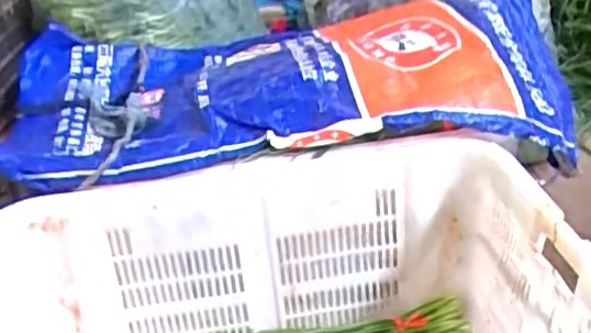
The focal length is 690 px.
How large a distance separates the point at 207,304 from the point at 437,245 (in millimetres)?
335

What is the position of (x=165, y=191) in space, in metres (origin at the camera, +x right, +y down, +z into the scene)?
(-0.169, 0.033, 0.896)

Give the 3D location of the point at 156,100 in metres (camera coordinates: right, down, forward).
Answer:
(-0.223, -0.106, 1.111)

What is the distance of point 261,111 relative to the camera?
92.7 centimetres

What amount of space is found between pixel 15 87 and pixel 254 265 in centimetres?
59.9

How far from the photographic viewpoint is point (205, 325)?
1.00m

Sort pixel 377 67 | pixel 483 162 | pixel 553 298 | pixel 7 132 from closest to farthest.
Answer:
pixel 553 298 → pixel 483 162 → pixel 377 67 → pixel 7 132

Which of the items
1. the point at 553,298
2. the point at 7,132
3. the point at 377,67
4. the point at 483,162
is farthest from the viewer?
the point at 7,132

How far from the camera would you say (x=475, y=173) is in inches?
34.61

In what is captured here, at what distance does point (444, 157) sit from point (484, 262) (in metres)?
0.17

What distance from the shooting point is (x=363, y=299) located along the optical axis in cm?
101.0

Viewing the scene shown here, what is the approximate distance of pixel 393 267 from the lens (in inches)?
38.67

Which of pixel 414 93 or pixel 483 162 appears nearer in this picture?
pixel 483 162

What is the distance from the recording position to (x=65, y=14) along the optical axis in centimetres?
143.2

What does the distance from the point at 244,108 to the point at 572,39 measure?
1.13 m

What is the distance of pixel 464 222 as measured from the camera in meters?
0.94

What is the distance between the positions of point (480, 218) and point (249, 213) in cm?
30.3

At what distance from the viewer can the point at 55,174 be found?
911mm

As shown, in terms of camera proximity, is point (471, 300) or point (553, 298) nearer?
point (553, 298)

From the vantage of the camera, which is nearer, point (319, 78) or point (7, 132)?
point (319, 78)

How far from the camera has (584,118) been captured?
1.53m

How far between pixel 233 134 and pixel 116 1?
0.55 meters

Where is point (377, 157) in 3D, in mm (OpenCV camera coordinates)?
(107, -12, 912)
